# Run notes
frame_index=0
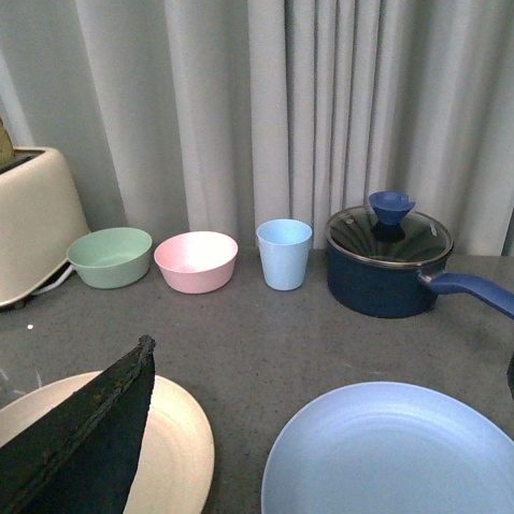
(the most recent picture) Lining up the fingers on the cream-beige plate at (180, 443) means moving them four inches to the left and ten inches down.
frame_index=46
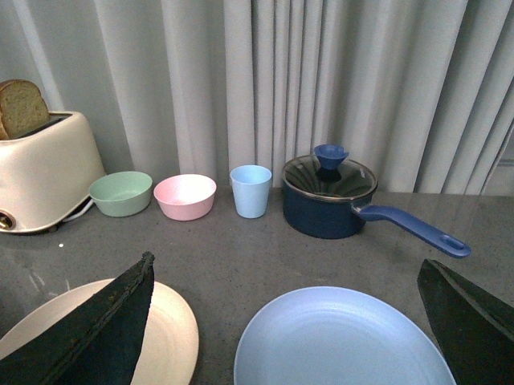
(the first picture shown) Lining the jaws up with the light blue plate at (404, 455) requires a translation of four inches to the right and eleven inches down.
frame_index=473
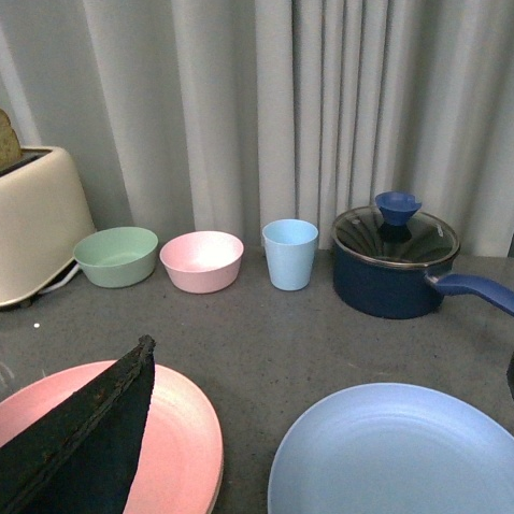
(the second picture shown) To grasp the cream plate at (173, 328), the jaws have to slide left.
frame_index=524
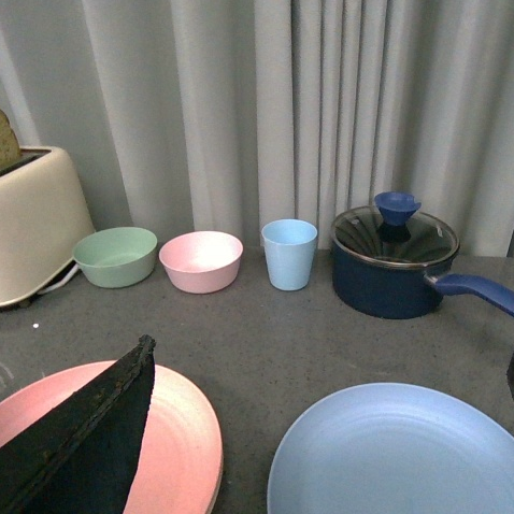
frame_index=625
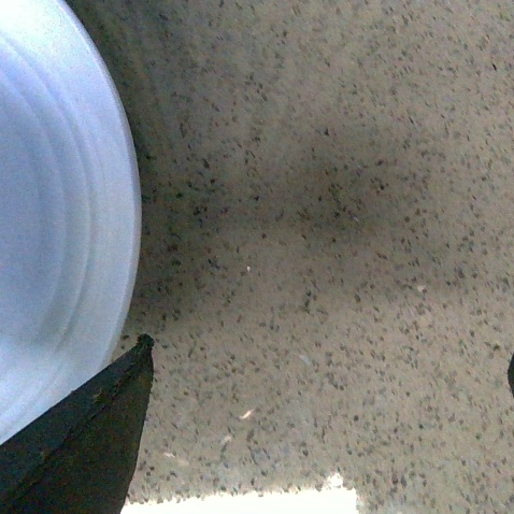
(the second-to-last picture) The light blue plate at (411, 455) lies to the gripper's right.
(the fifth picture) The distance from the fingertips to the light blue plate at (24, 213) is five inches.
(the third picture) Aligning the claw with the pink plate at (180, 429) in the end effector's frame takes four inches to the left and ten inches down.
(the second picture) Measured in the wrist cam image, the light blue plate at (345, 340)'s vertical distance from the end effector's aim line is eleven inches down.
